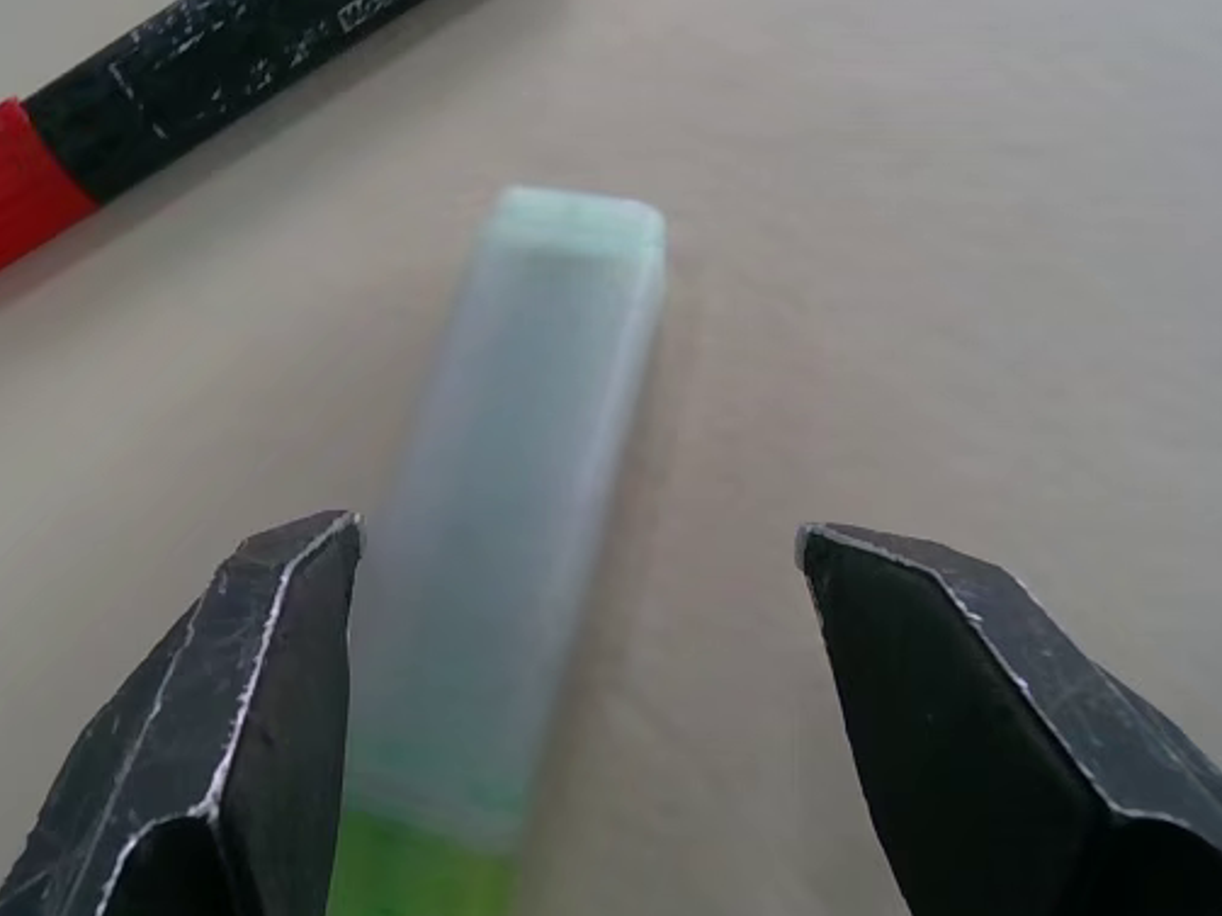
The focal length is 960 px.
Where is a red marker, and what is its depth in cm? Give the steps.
Location: (61, 151)
Opposite edges: (183, 1), (250, 108)
Size in the image = √((250 − 183)² + (108 − 1)²) = 126 px
Real size ≈ 1.9 cm
Distance = focal length × real size ÷ size in the image = 960 × 1.9 ÷ 126 = 14.5 cm
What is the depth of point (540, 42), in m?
0.146
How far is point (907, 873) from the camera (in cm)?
7.9
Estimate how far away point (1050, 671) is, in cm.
6.7
